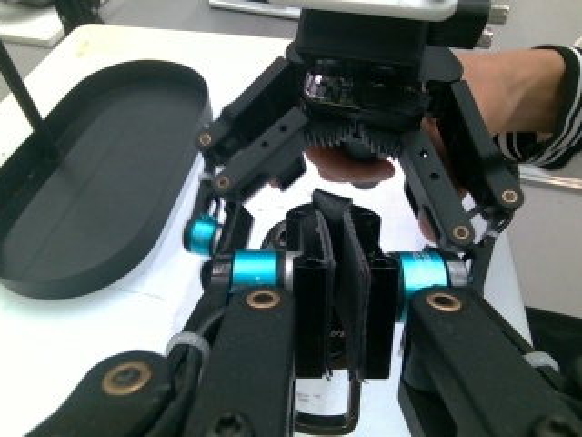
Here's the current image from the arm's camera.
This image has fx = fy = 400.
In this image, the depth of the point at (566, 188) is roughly 47.3 in.
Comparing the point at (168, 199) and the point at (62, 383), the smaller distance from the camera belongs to the point at (62, 383).
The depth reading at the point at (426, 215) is 6.1 in.
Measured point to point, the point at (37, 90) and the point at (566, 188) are 53.7 in apart.
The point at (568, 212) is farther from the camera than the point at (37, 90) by 25.0 in.
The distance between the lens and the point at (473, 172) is 6.1 in.
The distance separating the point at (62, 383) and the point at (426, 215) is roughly 10.6 in.
